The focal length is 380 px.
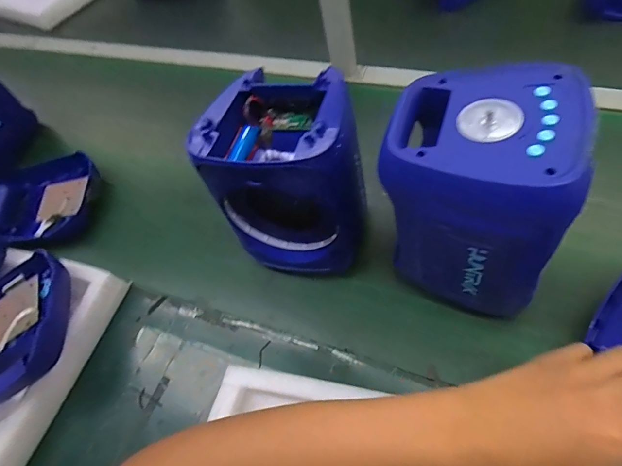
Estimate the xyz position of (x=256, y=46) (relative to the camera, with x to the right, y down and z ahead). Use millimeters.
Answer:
(-184, -655, 1370)

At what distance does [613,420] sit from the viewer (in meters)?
0.24

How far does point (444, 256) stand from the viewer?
38.1cm

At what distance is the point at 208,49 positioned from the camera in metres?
1.33

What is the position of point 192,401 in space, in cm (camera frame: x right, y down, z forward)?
(-14.0, 20.2, 47.7)

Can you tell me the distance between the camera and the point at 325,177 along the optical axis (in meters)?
0.39

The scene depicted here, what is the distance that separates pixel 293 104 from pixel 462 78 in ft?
0.67

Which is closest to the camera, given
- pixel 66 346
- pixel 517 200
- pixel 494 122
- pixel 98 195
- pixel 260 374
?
pixel 517 200

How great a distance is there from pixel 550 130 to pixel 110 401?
568 millimetres

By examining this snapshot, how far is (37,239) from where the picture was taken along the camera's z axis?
630 mm

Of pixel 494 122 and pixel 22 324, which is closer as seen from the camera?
pixel 494 122

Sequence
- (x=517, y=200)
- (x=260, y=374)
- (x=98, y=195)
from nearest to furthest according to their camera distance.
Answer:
1. (x=517, y=200)
2. (x=260, y=374)
3. (x=98, y=195)

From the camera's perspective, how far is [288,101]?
47.3cm

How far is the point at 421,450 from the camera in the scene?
0.27 meters

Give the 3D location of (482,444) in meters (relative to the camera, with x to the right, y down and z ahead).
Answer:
(0.118, 0.145, 0.253)

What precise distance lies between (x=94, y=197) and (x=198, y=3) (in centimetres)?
86.7

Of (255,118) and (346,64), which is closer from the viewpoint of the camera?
(255,118)

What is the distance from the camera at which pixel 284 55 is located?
4.614 feet

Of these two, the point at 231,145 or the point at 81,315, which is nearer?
the point at 231,145

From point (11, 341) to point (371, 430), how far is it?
47.6 cm

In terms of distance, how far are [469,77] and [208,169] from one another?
0.910 ft

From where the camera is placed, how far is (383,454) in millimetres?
276

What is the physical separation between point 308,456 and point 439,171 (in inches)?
9.72
